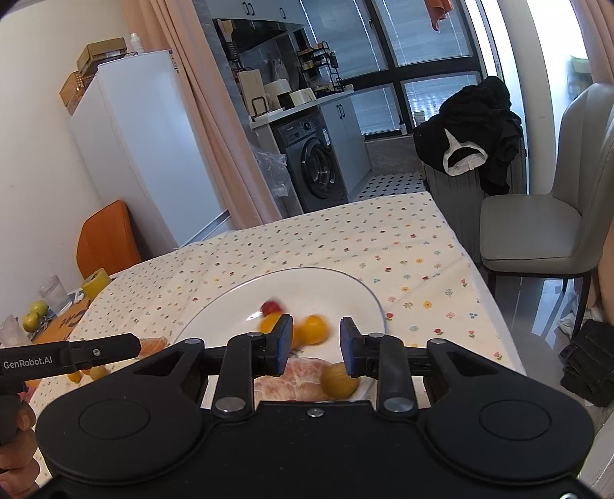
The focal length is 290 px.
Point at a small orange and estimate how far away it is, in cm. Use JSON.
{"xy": [314, 328], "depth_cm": 24.4}
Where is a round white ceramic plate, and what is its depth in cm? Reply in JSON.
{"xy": [329, 293], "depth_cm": 27.2}
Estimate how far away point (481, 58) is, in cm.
162.8
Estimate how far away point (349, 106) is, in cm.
234.1
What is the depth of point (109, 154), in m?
0.929
